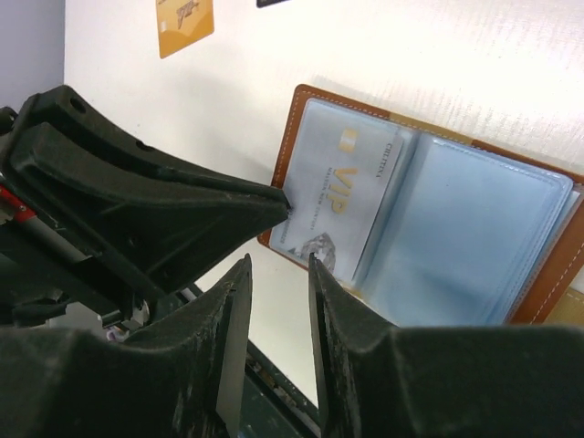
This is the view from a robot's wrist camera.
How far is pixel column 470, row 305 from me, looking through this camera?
15.7 cm.
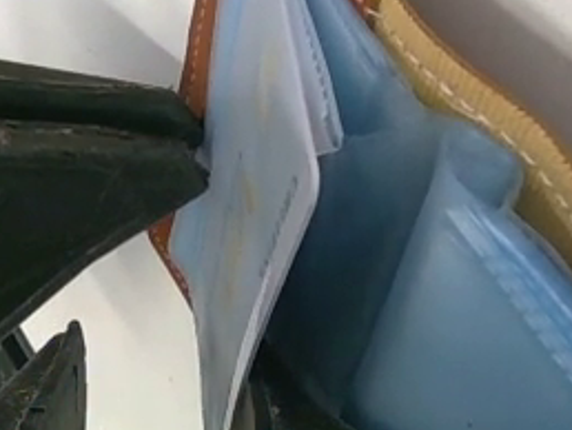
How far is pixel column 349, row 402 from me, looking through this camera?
12.1 cm.
